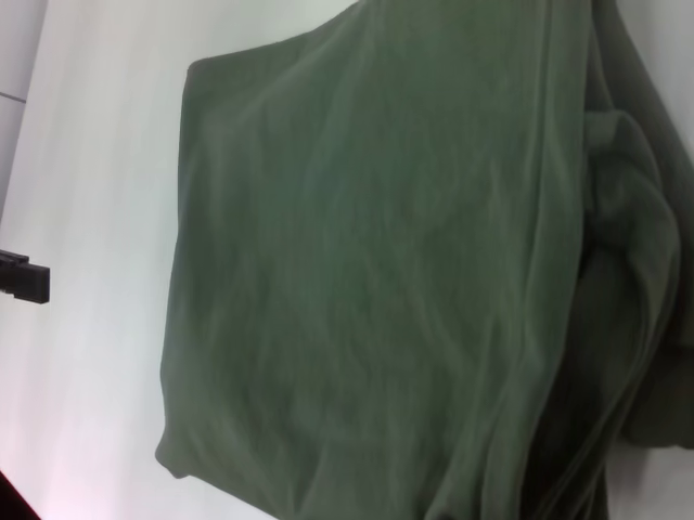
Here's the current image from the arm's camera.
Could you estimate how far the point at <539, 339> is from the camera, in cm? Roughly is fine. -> I'd estimate 18 cm.
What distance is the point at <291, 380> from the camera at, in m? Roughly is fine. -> Roughly 0.27 m.
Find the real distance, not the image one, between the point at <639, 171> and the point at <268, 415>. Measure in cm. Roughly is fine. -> Approximately 17 cm.
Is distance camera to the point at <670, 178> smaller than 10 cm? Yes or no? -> no
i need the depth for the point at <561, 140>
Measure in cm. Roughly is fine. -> The point at <561, 140> sits about 19 cm away.
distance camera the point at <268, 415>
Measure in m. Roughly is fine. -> Estimated at 0.27 m.
